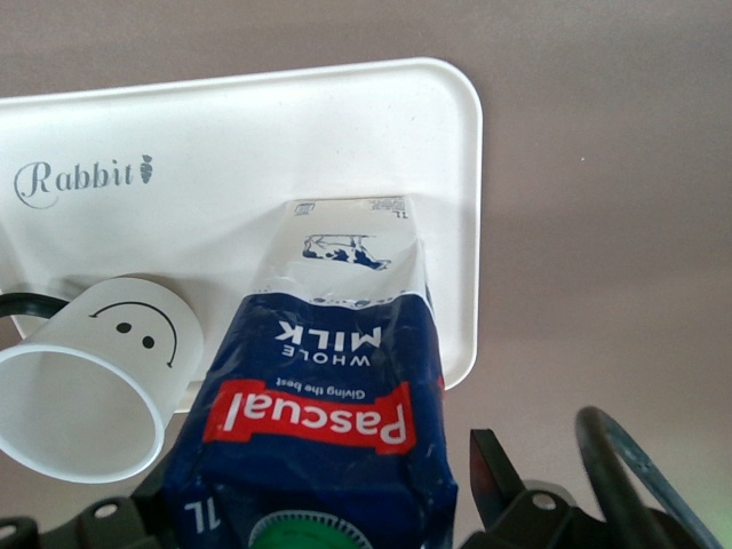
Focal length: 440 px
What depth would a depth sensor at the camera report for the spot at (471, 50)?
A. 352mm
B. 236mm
B
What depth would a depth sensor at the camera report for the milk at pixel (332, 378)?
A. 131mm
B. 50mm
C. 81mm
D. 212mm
A
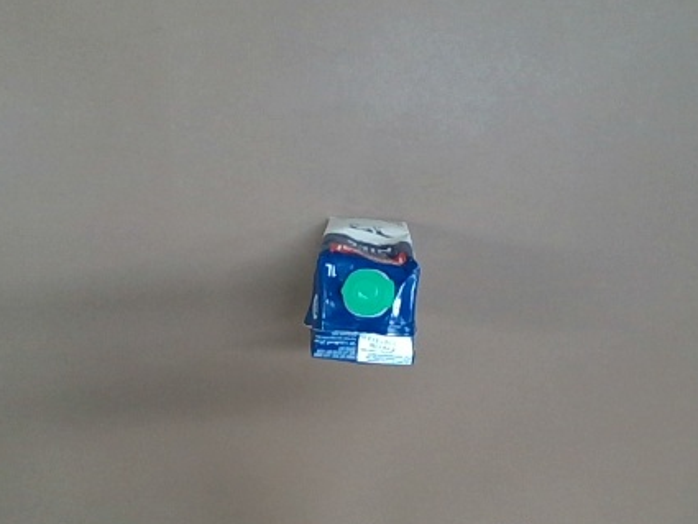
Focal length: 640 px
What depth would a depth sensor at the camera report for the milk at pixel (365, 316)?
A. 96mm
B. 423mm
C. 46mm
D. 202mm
B
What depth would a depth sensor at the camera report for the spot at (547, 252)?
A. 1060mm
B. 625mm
B
